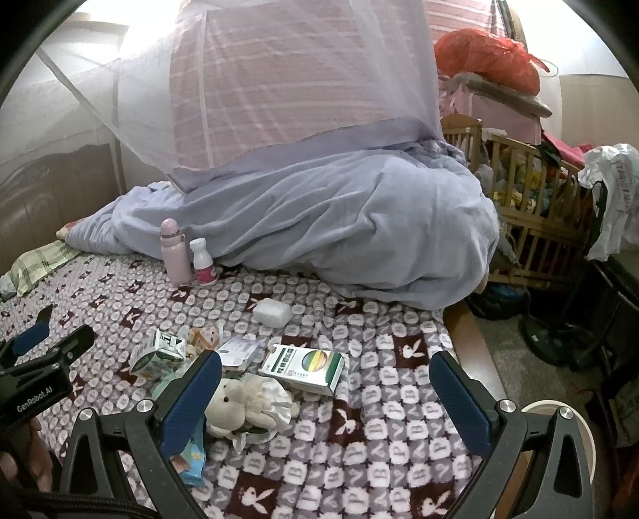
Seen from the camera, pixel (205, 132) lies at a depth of 45 cm.
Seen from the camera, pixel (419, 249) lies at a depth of 34 cm.
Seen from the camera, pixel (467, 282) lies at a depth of 34 cm.
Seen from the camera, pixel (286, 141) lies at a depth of 51 cm.
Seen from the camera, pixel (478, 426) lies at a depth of 6 cm.
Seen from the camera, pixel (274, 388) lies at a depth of 26 cm.
